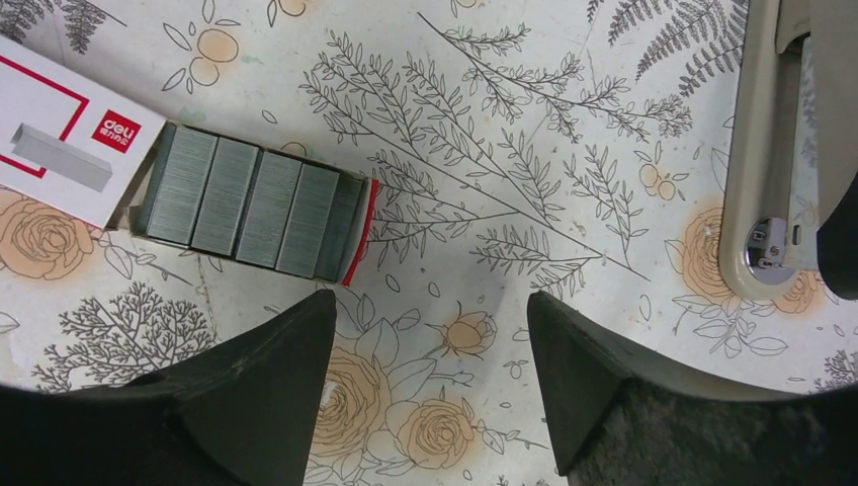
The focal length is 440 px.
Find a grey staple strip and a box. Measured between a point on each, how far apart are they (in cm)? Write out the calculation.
Grey staple strip: pixel (317, 182), depth ≈ 14.4 cm
Box: pixel (79, 134), depth ≈ 12.7 cm
Difference across the image ≈ 6.7 cm
Depth difference = 14.4 - 12.7 = 1.7 cm
Distance = √(difference across the image² + depth difference²) = √(6.7² + 1.7²) = 6.9 cm
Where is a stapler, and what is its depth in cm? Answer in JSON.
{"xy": [790, 197], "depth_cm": 17.1}
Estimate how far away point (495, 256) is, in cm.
16.6
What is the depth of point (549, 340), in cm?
12.5
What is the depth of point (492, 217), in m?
0.166
